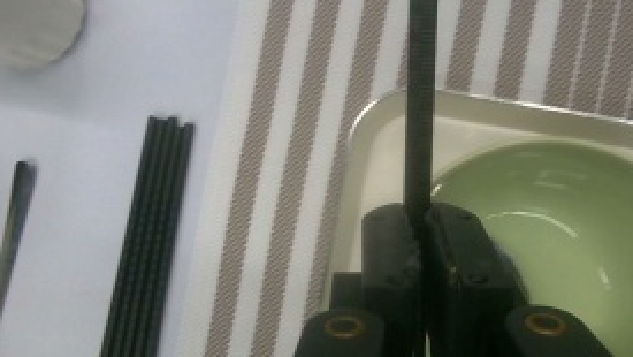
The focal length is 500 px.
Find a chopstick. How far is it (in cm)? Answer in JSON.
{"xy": [132, 337], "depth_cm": 24.6}
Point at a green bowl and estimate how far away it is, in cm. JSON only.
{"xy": [601, 233], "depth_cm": 20.8}
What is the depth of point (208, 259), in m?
0.245
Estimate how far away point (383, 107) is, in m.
0.229
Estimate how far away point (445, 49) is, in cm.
23.4
